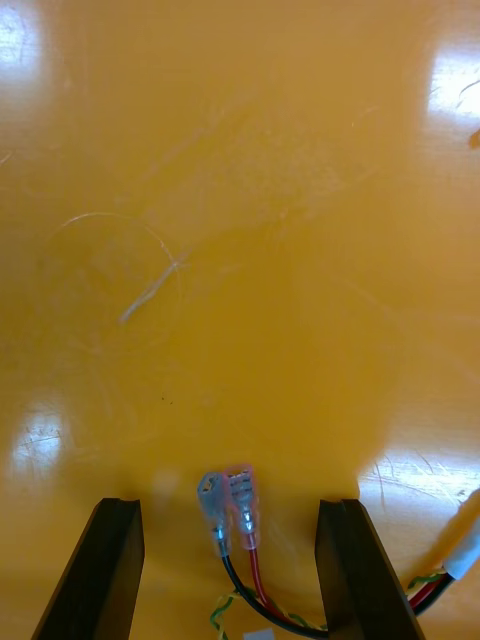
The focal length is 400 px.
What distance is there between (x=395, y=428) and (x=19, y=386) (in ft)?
0.299

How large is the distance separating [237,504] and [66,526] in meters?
0.049

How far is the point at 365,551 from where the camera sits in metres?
0.083

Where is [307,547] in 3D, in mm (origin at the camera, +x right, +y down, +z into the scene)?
(21, 62, 106)

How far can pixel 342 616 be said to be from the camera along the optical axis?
79 millimetres

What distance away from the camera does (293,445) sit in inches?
3.79

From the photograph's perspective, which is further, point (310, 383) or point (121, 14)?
point (310, 383)

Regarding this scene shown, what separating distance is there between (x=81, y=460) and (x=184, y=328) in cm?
4.6

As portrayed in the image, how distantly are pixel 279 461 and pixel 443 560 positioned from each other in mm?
54

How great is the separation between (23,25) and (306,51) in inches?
2.05

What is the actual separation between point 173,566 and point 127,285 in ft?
0.267

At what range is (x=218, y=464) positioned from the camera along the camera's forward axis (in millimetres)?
99

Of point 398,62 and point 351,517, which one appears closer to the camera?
point 398,62

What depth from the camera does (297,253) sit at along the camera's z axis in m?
0.082

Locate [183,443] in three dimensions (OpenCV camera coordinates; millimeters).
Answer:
(-12, 31, 98)

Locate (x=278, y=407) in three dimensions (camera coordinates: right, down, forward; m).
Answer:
(0.011, 0.021, 0.093)

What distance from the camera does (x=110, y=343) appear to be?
3.56 inches

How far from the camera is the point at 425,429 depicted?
9.3 cm

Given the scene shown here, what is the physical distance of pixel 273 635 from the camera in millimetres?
113

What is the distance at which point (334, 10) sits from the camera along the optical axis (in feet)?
0.225
